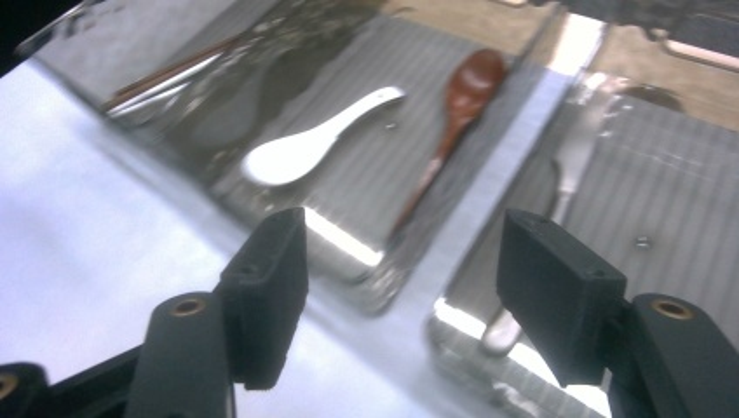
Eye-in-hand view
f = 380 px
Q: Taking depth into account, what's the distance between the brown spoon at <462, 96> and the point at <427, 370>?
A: 18.5 cm
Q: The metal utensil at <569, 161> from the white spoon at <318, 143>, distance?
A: 17.6 cm
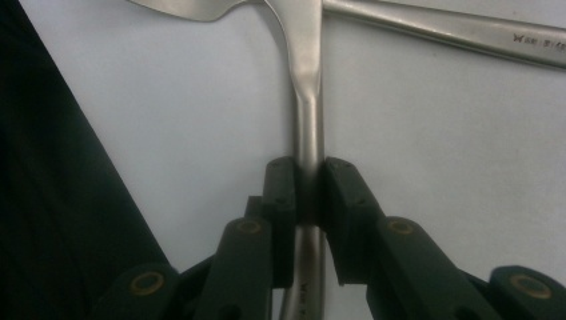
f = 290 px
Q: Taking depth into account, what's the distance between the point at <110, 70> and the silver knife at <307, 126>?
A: 7.5 cm
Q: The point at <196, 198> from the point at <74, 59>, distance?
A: 6.7 cm
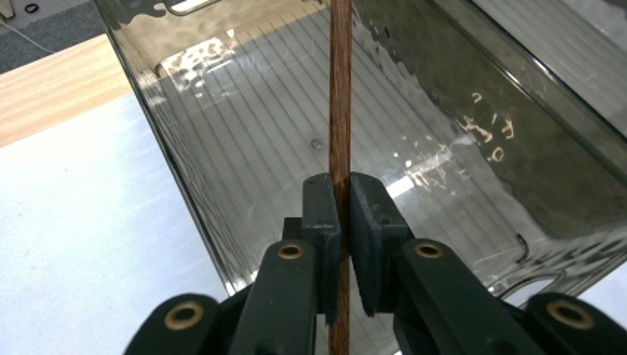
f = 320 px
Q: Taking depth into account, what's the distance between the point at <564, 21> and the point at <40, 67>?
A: 43.7 cm
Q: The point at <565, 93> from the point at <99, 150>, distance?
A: 27.2 cm
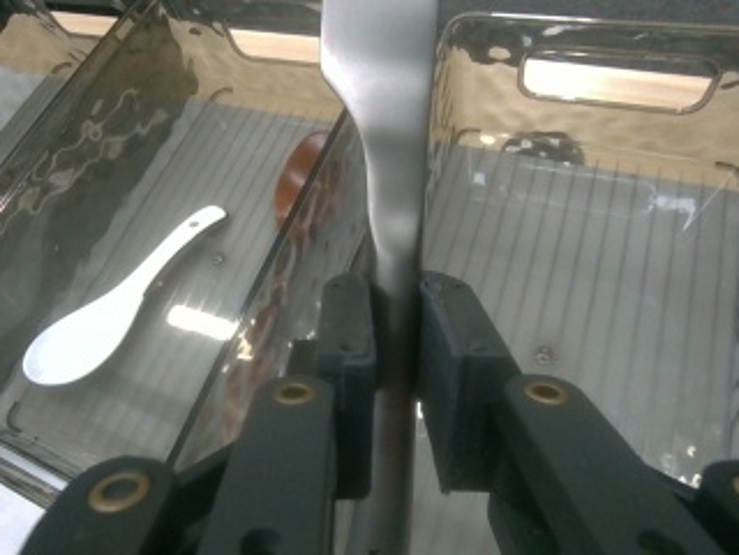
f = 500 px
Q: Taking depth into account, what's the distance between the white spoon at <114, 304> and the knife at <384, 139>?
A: 23.0 cm
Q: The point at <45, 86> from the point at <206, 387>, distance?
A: 36.3 cm
